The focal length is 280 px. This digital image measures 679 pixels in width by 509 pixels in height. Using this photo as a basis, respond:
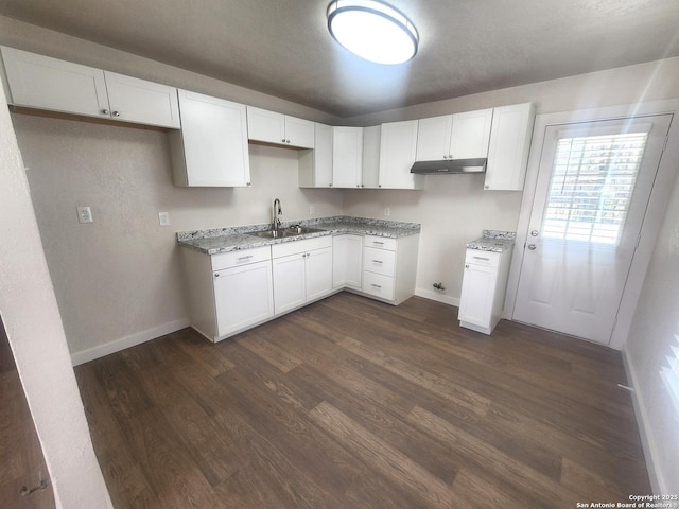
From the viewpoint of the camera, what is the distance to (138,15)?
5.56 feet

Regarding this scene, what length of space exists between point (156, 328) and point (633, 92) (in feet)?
15.0

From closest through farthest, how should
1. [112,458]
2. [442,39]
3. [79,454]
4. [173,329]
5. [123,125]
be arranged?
[79,454]
[112,458]
[442,39]
[123,125]
[173,329]

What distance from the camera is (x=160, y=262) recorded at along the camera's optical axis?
2619mm

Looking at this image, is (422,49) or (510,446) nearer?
(510,446)

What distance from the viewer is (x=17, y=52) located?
165cm

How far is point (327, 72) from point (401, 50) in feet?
3.00

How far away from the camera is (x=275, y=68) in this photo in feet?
7.92

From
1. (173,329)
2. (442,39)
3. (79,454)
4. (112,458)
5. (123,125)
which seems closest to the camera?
(79,454)

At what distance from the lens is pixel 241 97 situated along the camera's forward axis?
115 inches

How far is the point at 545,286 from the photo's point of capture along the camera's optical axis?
9.41ft

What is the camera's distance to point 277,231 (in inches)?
137

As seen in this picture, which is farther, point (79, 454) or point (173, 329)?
point (173, 329)

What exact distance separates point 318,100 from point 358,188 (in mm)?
1157

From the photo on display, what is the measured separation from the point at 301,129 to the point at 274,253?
4.89ft

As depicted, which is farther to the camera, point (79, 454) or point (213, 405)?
point (213, 405)

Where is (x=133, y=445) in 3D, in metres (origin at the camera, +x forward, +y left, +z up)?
(1.60, 1.16, -1.08)

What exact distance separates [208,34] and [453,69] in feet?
6.22

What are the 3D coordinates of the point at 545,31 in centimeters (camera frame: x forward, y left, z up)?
(177, -129, 140)

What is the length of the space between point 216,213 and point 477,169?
2653 millimetres

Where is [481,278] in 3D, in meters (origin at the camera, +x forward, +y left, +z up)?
(2.77, -1.39, -0.23)

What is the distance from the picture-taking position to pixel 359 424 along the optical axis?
1764 mm

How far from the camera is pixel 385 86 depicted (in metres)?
2.77
